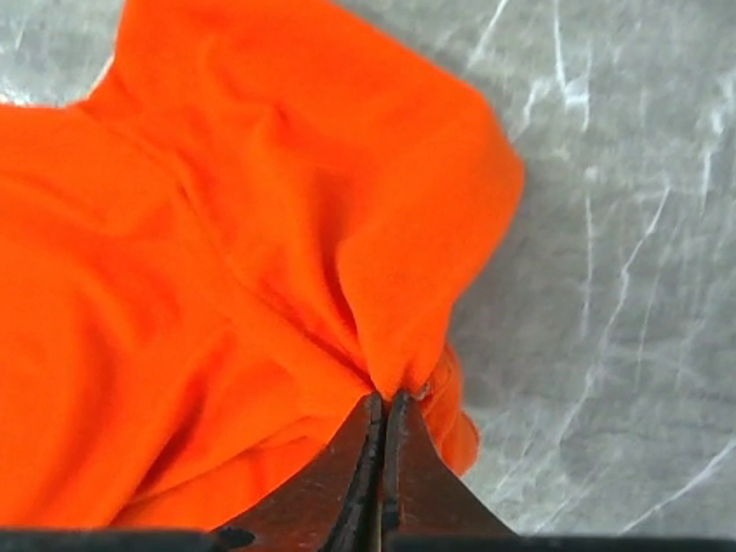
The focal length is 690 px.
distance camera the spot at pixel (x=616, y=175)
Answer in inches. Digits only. 10.5
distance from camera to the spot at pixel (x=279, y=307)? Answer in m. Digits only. 0.247
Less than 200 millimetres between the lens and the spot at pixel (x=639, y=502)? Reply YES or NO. NO
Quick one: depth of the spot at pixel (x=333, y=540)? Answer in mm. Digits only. 73
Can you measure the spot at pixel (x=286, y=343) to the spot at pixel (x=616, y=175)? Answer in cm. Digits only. 14.4
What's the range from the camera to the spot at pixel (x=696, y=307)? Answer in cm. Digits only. 27.0
